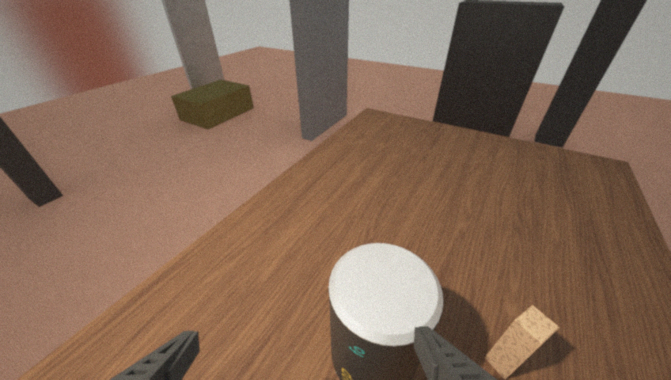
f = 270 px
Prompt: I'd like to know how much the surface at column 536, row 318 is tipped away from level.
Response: 0 degrees

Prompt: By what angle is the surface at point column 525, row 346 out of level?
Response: 90 degrees

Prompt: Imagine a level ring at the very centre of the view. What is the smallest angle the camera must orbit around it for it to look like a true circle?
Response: 52 degrees

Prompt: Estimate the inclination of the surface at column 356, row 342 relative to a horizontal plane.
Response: 90 degrees

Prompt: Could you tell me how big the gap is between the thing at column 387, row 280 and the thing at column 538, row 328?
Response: 0.062 m

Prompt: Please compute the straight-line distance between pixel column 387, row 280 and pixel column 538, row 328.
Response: 0.118 m

